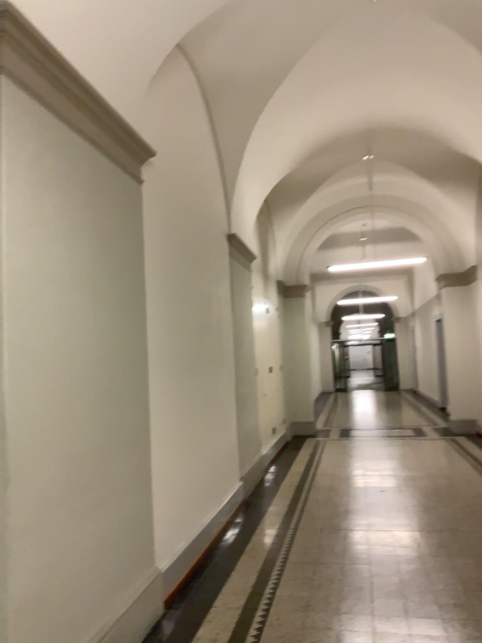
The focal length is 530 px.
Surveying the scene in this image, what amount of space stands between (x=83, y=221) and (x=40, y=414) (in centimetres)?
102

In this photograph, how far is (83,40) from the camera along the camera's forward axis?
9.48 ft

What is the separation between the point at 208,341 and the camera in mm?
4508

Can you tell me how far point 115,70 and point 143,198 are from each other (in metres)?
0.80

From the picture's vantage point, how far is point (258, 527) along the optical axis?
4.77 metres

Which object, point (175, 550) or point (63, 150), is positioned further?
point (175, 550)

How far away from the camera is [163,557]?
3.70m

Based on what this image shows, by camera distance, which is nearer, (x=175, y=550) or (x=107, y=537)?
(x=107, y=537)

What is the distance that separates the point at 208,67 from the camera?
4996 millimetres

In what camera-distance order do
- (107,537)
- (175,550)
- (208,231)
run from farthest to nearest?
(208,231) → (175,550) → (107,537)

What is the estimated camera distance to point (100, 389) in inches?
111

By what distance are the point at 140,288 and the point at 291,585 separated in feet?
7.29

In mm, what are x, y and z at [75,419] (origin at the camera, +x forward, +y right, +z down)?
(2545, -783, 499)

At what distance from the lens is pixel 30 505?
222 cm

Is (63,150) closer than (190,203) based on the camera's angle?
Yes

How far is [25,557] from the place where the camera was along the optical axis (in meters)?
2.14

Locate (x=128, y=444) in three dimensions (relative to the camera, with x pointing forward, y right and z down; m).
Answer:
(3.20, -0.67, 0.78)

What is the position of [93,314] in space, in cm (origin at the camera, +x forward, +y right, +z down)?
(278, -76, 0)

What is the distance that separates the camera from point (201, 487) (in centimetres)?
436

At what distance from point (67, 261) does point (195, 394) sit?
2099 millimetres

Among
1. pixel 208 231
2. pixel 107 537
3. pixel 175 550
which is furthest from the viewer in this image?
pixel 208 231

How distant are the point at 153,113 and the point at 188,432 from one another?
243 cm

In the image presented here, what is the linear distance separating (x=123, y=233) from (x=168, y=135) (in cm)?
142
